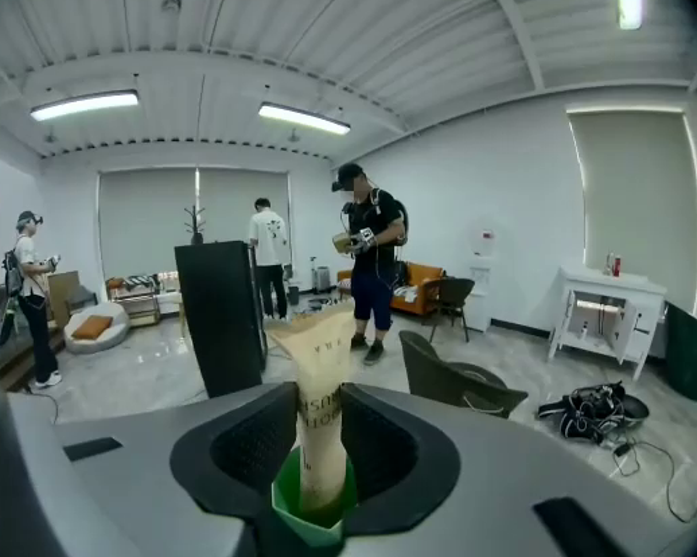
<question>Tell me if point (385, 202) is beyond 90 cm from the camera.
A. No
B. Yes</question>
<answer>B. Yes</answer>
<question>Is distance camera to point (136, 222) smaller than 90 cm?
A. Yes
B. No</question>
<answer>B. No</answer>
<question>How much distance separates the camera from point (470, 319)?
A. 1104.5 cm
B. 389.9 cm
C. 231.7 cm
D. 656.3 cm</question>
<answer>C. 231.7 cm</answer>
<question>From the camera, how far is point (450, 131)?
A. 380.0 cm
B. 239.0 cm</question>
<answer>B. 239.0 cm</answer>
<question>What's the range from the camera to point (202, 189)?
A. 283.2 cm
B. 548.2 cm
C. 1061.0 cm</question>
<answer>A. 283.2 cm</answer>
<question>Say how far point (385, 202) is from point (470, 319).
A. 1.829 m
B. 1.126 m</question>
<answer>A. 1.829 m</answer>
